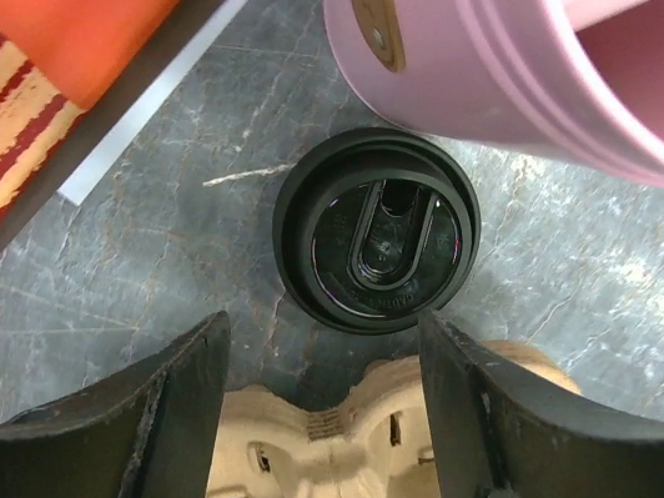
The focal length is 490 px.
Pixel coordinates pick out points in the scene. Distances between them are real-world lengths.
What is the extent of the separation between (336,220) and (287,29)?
0.258 ft

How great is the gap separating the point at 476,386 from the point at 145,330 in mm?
173

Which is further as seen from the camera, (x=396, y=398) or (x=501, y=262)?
(x=501, y=262)

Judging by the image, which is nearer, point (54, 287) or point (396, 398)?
point (396, 398)

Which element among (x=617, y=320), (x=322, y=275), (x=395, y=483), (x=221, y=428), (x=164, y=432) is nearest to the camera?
(x=164, y=432)

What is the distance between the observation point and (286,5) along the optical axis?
7.63 inches

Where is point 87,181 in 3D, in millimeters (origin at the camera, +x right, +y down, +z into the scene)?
(-101, -28, 202)

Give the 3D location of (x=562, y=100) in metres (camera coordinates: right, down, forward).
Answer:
(0.032, -0.021, 0.068)

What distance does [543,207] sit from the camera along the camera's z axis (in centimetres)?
23.3

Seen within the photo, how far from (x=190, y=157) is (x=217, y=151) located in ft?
0.039

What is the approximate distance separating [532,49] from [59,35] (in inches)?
7.08

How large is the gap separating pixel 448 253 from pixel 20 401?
208mm

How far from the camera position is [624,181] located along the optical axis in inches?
9.23

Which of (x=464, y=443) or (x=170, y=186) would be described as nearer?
(x=464, y=443)

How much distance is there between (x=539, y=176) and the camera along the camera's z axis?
22.8 cm

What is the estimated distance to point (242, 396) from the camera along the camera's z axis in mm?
190

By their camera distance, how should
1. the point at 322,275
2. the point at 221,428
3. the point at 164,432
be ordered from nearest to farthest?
1. the point at 164,432
2. the point at 221,428
3. the point at 322,275

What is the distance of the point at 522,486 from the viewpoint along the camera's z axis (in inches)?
2.77

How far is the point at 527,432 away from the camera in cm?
6.9

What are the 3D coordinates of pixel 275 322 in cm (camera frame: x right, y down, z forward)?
(-2.7, 3.5, 23.2)

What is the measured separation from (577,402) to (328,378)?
170 mm

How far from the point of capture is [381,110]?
0.639 ft

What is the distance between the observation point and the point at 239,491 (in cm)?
23.5
